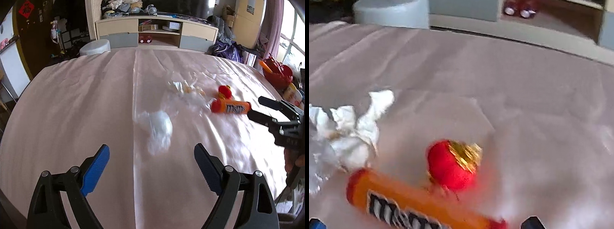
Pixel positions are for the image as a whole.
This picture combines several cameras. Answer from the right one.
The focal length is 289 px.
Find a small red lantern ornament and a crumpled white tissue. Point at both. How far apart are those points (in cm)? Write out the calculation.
Small red lantern ornament: at (452, 165), depth ≈ 17.6 cm
Crumpled white tissue: at (351, 129), depth ≈ 21.6 cm
Difference across the image ≈ 7.6 cm
Depth difference = 21.6 - 17.6 = 4.0 cm
Total distance = √(difference across the image² + depth difference²) = √(7.6² + 4.0²) = 8.6 cm
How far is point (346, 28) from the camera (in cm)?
42.9
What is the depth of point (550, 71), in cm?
30.1
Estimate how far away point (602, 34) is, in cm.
103.7
